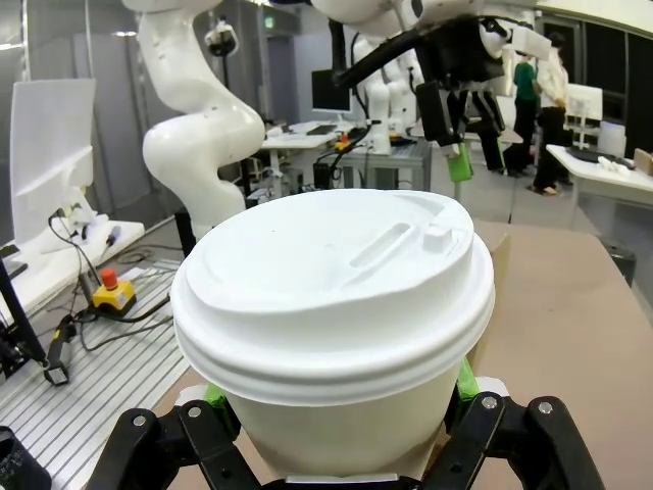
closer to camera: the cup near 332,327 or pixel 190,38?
cup near 332,327
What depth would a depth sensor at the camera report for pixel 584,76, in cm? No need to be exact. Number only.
454
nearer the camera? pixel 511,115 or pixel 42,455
pixel 42,455
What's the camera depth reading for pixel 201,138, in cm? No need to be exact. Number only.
60
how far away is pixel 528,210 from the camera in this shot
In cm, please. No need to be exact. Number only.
300
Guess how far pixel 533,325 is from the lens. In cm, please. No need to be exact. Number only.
44
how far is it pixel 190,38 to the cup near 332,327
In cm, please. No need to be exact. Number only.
67
